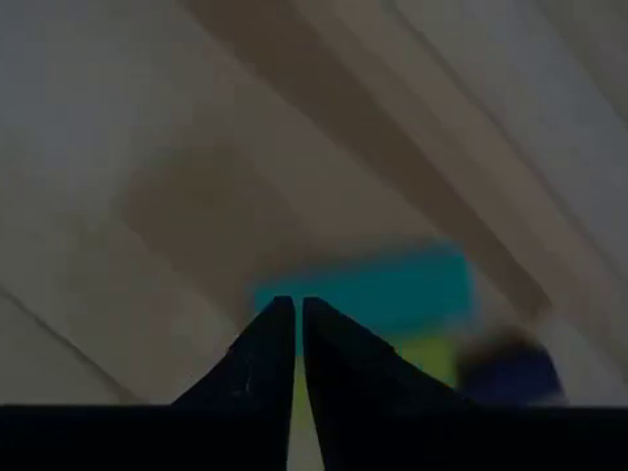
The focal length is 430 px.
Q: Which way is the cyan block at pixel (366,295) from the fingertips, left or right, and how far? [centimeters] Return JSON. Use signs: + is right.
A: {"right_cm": 2.9}
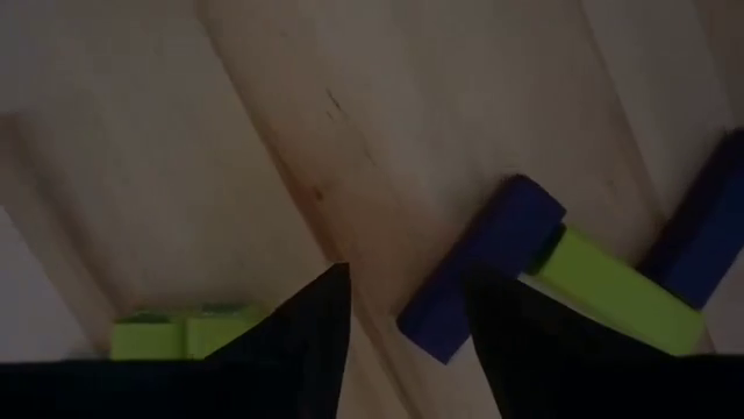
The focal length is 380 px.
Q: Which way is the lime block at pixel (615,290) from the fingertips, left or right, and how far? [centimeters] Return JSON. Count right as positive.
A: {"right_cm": 8.5}
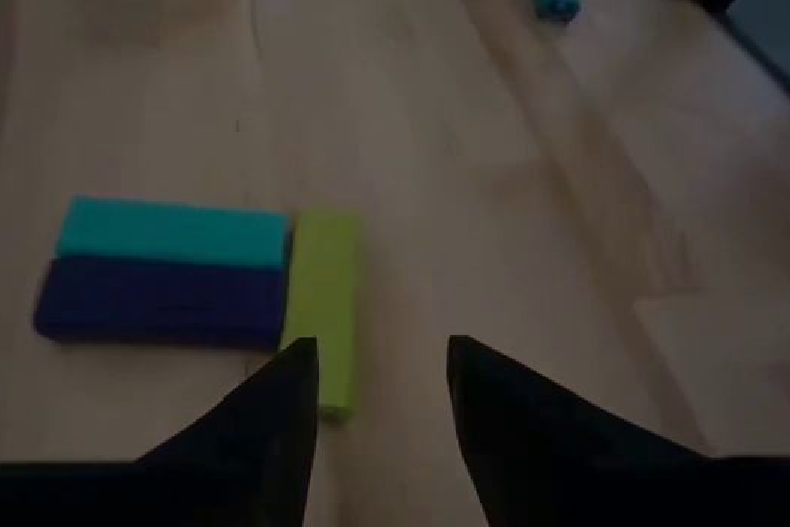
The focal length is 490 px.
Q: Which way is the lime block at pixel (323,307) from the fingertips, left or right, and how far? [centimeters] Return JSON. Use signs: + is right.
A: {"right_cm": -1.6}
